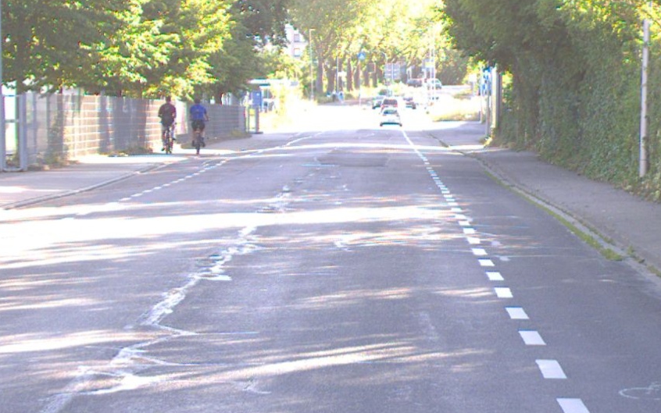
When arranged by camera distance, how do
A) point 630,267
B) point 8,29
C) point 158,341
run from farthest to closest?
point 8,29
point 630,267
point 158,341

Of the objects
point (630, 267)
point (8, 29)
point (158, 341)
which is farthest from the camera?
point (8, 29)

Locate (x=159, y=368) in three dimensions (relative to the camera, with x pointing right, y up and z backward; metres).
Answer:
(-0.92, -0.87, -14.56)

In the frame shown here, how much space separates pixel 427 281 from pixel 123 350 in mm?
5702

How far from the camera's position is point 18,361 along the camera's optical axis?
15.2m

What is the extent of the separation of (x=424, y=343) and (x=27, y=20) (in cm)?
4577

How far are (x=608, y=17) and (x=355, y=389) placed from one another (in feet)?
130

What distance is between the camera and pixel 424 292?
1953 cm

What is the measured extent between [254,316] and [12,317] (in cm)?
161

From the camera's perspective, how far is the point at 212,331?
54.7ft

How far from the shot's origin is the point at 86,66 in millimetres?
69537

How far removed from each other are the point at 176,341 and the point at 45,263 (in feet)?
24.5

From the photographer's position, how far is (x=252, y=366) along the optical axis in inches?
572

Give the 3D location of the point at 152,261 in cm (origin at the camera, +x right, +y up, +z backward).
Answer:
(-153, -48, -2321)

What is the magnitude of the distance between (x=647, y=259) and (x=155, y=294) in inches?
237

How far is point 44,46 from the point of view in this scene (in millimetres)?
62695

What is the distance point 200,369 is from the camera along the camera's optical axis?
1463cm

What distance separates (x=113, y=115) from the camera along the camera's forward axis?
71.5 m

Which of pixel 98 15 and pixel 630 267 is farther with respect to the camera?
pixel 98 15

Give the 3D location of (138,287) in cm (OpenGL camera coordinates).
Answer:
(-144, -61, -2021)

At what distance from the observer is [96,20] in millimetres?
63168
